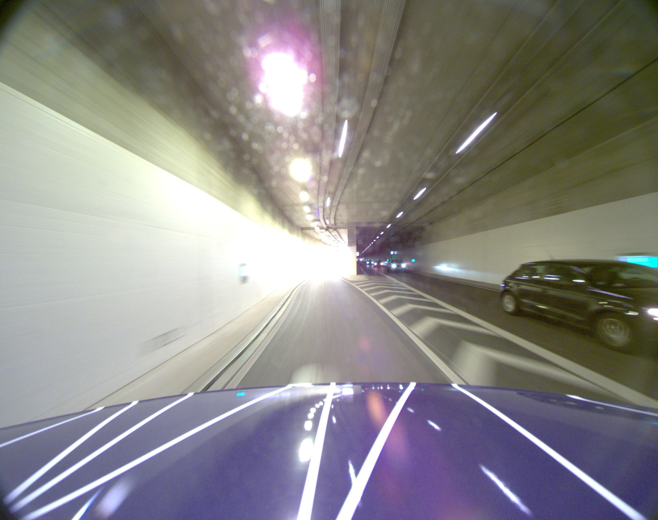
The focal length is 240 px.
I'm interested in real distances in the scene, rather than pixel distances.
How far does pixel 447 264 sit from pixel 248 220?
1693cm

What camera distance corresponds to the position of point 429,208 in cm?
1470

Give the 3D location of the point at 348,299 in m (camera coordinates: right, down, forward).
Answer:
(0.95, 1.89, 11.30)

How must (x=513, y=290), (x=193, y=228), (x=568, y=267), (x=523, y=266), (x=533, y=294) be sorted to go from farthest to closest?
(x=523, y=266), (x=568, y=267), (x=513, y=290), (x=533, y=294), (x=193, y=228)

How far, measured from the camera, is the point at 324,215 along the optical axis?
18.1 metres

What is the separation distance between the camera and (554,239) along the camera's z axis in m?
8.78

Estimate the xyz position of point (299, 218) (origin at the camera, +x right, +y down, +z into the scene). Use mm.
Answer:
(-2393, -3295, 19207)

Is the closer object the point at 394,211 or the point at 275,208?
the point at 275,208

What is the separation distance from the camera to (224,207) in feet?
20.0

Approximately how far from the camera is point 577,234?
25.8 feet

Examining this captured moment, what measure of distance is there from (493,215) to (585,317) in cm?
1031

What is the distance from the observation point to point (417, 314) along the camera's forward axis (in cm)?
777

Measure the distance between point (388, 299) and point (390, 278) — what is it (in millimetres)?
13288

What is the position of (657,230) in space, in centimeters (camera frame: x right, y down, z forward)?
(816, -73, 572)

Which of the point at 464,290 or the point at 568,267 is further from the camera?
the point at 464,290

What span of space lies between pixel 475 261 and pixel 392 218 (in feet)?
20.4

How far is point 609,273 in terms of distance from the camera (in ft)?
22.4

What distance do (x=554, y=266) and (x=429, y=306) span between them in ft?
16.1

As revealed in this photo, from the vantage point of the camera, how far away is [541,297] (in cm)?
502

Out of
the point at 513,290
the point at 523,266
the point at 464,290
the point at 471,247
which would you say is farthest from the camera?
the point at 471,247

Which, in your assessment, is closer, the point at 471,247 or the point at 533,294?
the point at 533,294

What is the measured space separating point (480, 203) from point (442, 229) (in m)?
7.43

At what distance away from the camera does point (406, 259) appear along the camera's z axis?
35294mm
